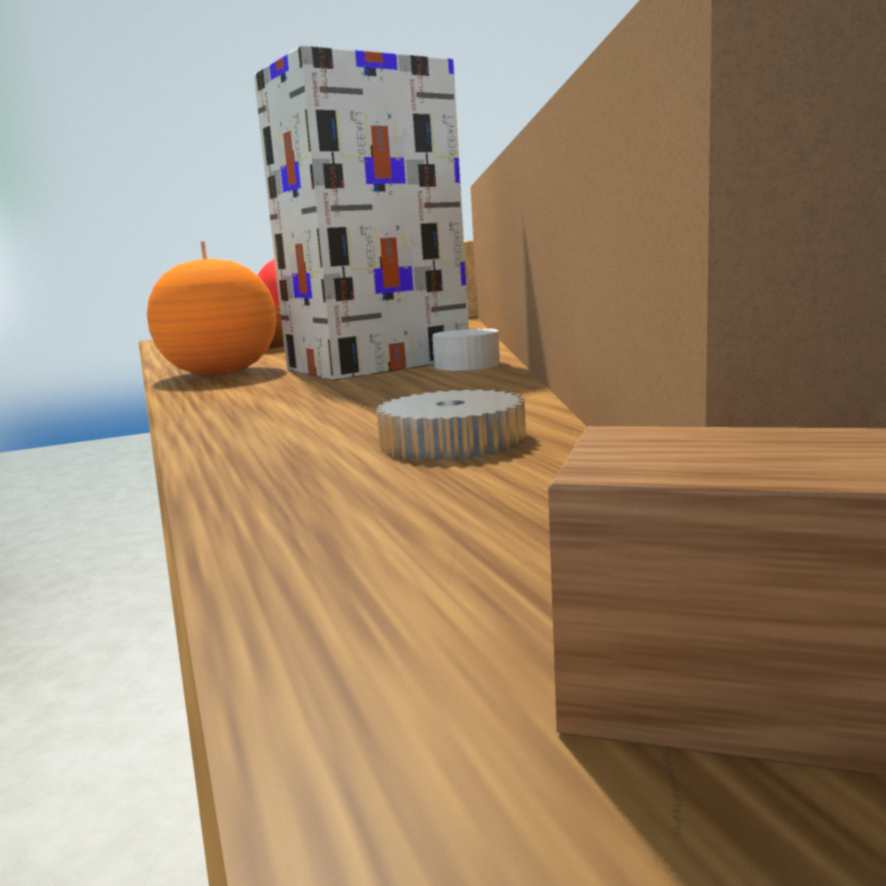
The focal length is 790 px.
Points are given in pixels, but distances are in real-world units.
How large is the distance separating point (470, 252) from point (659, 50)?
1.889 ft

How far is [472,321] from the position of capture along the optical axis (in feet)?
2.392

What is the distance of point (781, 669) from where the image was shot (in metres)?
0.096

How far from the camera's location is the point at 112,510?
3.185 meters

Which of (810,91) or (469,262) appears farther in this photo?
(469,262)

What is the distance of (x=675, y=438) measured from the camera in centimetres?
11.8

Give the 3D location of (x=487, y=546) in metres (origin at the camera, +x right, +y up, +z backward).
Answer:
(0.010, -0.023, -0.178)

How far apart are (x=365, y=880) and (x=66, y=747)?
1.795 meters

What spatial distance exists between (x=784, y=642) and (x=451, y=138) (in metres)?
0.405

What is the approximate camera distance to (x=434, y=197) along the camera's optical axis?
1.469 feet

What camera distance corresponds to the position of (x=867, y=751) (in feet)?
0.312

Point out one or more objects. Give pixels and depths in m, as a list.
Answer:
- cap [466,349]: 0.434 m
- gear [451,424]: 0.250 m

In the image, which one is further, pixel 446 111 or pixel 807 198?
pixel 446 111

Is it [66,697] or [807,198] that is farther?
[66,697]

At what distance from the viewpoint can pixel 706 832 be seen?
8.9cm

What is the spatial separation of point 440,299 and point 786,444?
36.4 centimetres

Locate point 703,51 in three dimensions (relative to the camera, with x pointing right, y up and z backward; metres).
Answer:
(0.050, 0.075, -0.152)

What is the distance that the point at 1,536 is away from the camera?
2.958 metres
